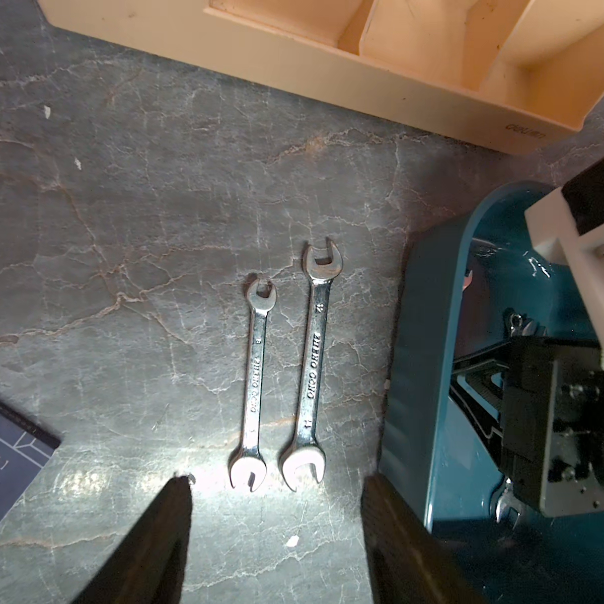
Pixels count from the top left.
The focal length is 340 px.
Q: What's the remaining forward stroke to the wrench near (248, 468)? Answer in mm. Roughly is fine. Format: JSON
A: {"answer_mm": 81}
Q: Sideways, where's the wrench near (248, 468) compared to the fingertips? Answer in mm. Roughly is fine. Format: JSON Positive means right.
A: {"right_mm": -18}
